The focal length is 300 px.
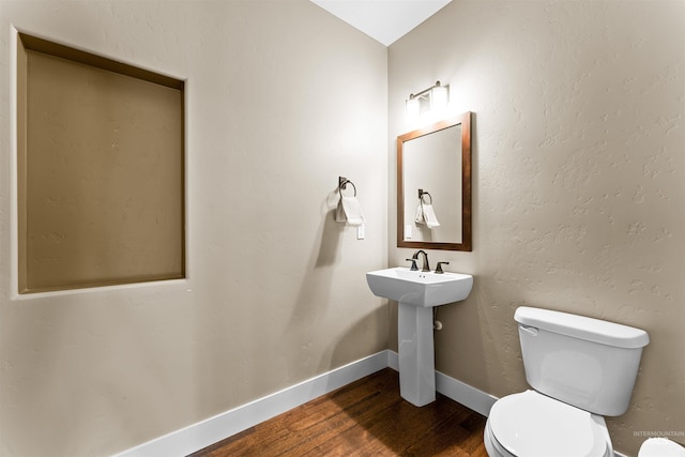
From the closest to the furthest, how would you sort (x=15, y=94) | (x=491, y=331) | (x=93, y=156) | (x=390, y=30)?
(x=15, y=94) → (x=93, y=156) → (x=491, y=331) → (x=390, y=30)

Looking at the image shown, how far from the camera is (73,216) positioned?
1.28 m

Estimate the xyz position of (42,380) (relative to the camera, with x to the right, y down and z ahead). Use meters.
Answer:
(-1.19, 0.60, 1.17)

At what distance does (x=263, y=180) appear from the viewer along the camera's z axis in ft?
5.72

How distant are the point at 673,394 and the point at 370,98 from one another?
2267 millimetres

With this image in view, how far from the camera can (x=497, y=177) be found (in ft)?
5.62

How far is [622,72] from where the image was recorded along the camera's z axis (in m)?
1.27

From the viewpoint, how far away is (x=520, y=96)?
1606mm

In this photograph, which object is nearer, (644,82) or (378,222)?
(644,82)

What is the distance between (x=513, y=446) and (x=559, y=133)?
138 cm

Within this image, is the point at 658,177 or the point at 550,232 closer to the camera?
the point at 658,177

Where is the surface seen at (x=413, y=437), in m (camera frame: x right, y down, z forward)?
(0.38, 1.12, 1.59)

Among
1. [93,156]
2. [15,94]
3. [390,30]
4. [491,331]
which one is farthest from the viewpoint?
[390,30]

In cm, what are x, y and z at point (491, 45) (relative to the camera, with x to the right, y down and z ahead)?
(88, -107, 173)

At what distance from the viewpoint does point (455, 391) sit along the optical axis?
191cm

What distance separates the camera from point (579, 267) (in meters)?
1.40

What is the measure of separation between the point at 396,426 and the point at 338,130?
1894 mm

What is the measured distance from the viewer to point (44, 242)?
1.23 meters

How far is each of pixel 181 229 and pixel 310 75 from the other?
4.14 ft

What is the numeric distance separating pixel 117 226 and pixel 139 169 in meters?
0.29

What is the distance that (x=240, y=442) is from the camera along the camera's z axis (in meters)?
1.56

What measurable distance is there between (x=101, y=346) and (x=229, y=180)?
95cm

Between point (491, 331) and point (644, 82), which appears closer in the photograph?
point (644, 82)
